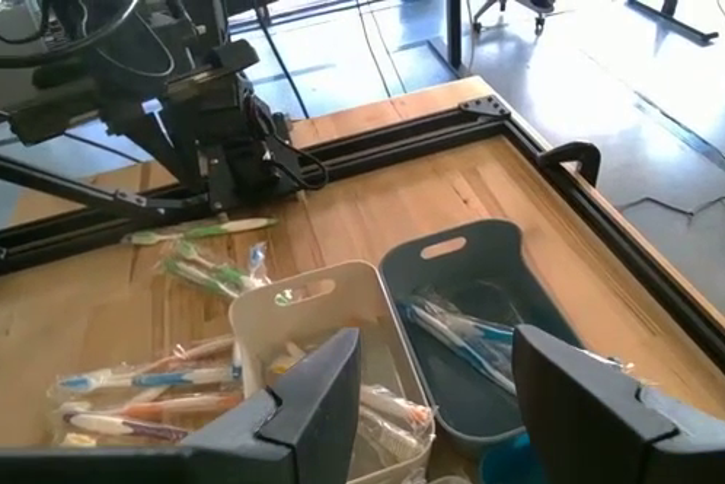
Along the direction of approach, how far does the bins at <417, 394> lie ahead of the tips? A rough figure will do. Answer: Roughly 21 cm
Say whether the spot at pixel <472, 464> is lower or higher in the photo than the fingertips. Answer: Lower
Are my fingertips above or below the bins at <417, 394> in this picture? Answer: Above
